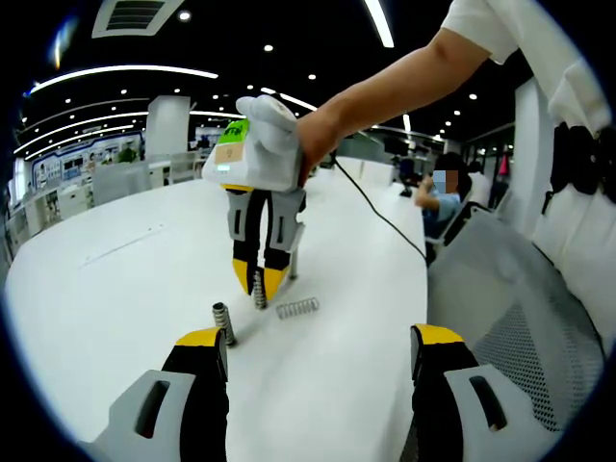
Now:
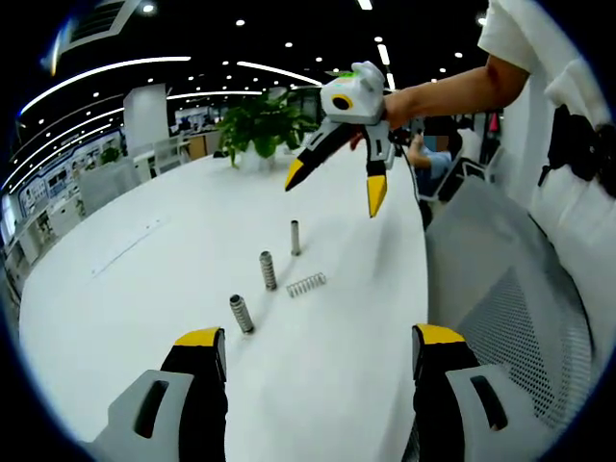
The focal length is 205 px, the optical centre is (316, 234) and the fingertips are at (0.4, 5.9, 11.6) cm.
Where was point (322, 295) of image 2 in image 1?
[314, 319]
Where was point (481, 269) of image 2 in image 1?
[483, 305]
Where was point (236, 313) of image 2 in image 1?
[218, 321]
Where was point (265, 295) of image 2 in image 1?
[253, 312]
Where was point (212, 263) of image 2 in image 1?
[205, 273]
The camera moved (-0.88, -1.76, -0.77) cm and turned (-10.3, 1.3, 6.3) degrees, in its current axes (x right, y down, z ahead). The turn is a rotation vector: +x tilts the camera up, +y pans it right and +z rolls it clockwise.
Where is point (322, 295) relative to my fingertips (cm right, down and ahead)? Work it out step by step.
In image 1: (314, 319)
Lens distortion: too large to triangulate
Depth ≈ 26.1 cm
Right of the camera ≈ 0.8 cm
Down from the camera ≈ 8.1 cm
Offset = (right, down, depth) − fingertips = (0.8, 8.1, 26.1) − (0.4, 5.9, 11.6) = (0.4, 2.2, 14.5) cm
If I closed now, would that point be between the fingertips? no
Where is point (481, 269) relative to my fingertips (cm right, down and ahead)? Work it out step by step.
In image 1: (483, 305)
Lens distortion: too large to triangulate
Depth ≈ 22.5 cm
Right of the camera ≈ 24.4 cm
Down from the camera ≈ 5.2 cm
Offset = (right, down, depth) − fingertips = (24.4, 5.2, 22.5) − (0.4, 5.9, 11.6) = (24.0, -0.7, 10.9) cm
If I closed now, would that point be between the fingertips? no
